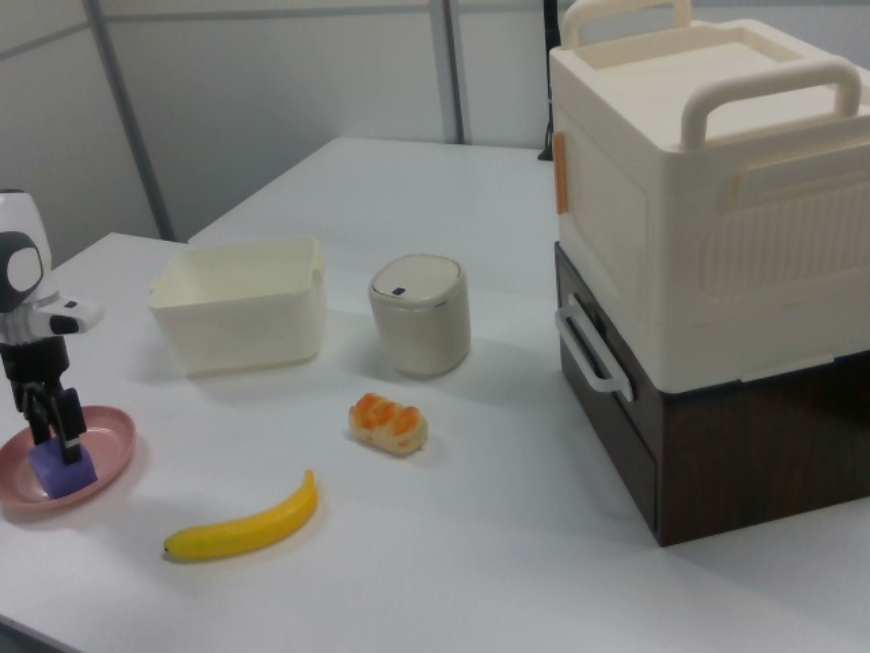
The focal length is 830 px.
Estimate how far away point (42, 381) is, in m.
1.02
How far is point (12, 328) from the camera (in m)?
0.99
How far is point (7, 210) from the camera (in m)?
0.95
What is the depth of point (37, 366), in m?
1.02
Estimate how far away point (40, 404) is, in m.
1.04
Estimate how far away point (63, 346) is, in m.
1.05
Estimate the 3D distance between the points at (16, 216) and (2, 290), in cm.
10.7
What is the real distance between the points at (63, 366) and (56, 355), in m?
0.02
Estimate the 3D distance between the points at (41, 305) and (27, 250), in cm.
9.0
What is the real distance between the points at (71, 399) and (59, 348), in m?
0.07
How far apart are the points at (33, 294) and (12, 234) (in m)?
0.09
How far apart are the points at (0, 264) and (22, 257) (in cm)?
3.6
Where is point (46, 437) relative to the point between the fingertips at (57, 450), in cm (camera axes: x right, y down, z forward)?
-2.8, -1.4, 3.0
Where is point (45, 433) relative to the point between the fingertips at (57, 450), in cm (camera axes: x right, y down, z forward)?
-2.9, -2.0, 2.7
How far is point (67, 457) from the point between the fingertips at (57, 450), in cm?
5.1
